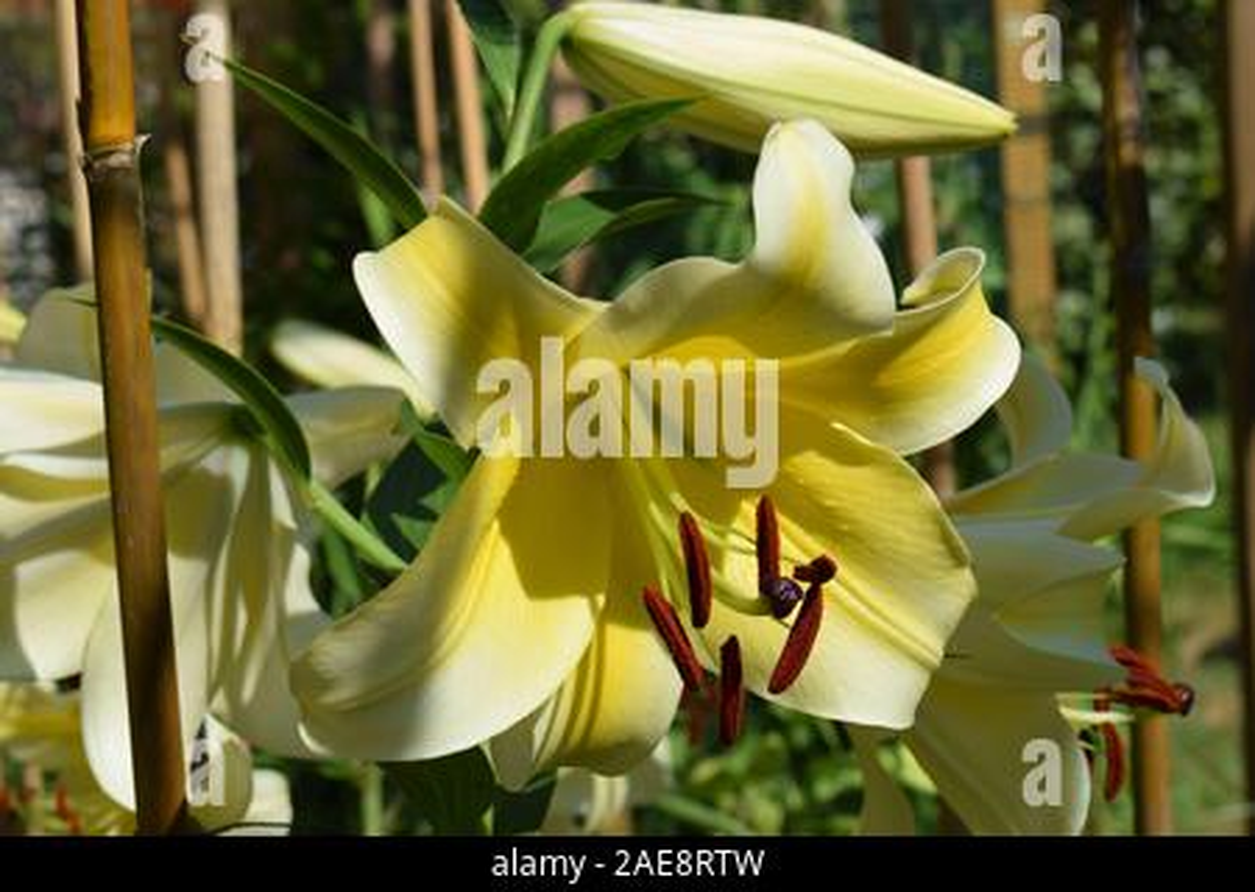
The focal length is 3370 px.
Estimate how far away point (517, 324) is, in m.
0.77
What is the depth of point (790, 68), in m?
0.84
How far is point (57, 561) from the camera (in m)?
0.85
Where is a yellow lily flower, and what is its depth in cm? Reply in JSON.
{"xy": [612, 525], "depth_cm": 83.1}
